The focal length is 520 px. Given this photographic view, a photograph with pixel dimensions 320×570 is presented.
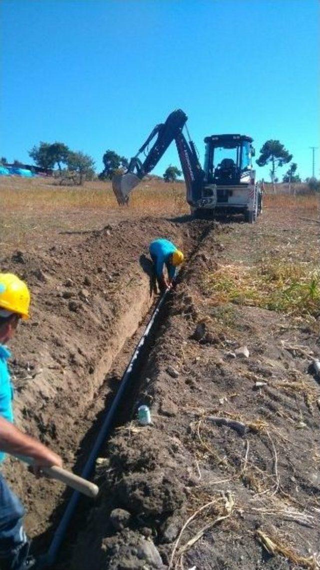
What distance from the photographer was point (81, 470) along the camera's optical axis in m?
5.05

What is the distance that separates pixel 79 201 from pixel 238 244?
1543cm

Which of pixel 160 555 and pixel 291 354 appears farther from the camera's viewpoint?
pixel 291 354

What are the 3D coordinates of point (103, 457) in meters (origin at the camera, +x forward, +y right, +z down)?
(4.81, -0.52, 1.59)

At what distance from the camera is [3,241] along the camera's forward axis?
1416 cm

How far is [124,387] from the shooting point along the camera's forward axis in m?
6.58

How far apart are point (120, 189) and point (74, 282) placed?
9.49 m

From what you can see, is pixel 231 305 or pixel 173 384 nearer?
pixel 173 384

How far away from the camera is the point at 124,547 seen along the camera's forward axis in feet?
10.5

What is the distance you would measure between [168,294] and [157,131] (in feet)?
31.8

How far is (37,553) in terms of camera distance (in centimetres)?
411

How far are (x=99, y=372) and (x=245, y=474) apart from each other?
3.30m

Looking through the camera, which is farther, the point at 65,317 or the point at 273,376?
the point at 65,317

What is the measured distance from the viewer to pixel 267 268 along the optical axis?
1070cm

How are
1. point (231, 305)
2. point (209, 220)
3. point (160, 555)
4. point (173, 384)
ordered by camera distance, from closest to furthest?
point (160, 555) < point (173, 384) < point (231, 305) < point (209, 220)

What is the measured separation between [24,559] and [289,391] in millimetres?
3042

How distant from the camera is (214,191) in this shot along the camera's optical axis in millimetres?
18625

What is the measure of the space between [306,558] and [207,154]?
16908mm

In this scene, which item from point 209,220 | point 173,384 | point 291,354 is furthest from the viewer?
point 209,220

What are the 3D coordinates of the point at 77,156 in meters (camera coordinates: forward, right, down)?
(71.06, -11.19, -17.51)

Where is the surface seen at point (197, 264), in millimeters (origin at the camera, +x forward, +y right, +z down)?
(11211, 810, -445)

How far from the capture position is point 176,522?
3.45 meters

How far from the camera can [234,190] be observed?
1869 centimetres
